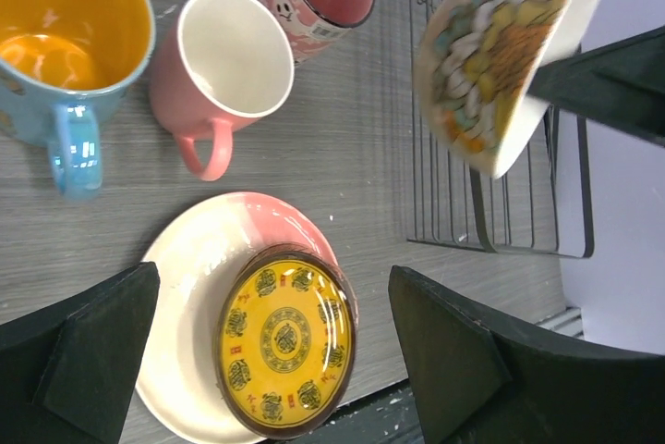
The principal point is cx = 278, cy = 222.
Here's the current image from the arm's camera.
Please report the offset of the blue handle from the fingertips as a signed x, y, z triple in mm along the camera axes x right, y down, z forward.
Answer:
(-97, -55, 44)
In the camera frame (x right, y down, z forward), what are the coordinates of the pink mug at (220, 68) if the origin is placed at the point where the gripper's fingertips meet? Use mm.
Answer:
(-42, -136, 156)
